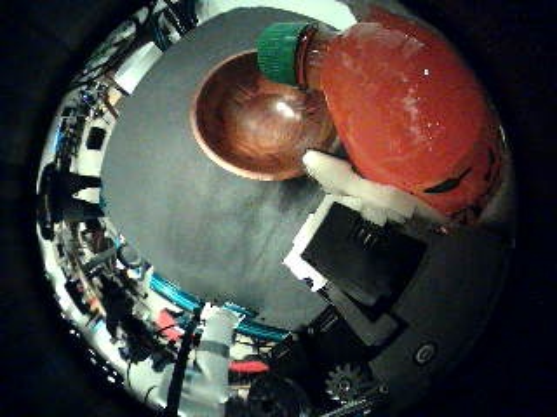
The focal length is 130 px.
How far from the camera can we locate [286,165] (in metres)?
0.138

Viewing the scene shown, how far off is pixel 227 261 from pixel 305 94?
0.324 metres

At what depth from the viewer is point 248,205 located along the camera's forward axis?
24.9 cm

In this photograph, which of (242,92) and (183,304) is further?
(183,304)

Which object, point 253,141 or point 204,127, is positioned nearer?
point 204,127

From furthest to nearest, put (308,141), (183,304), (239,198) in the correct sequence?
(183,304) > (239,198) > (308,141)

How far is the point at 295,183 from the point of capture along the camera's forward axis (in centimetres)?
24.9

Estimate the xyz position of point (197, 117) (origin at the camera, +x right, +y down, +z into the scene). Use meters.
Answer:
(-0.088, -0.096, 0.117)

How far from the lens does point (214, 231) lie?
9.89 inches

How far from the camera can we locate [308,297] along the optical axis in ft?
0.931

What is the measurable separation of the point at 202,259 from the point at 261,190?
0.197 meters

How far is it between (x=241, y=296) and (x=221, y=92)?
0.383 metres

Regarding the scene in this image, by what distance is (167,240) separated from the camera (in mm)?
247

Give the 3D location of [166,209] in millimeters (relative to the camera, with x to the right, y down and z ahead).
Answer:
(-241, 8, 239)

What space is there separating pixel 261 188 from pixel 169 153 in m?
0.214

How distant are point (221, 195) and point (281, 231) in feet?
0.434

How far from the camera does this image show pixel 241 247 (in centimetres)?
25.8

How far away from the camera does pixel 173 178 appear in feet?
0.763

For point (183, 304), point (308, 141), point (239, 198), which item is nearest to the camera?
point (308, 141)

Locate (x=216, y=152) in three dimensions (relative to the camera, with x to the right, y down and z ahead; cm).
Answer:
(-6.3, -5.5, 12.6)

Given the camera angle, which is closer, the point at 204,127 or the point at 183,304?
the point at 204,127

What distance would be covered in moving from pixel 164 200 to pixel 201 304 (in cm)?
44.3

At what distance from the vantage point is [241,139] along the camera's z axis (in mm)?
167
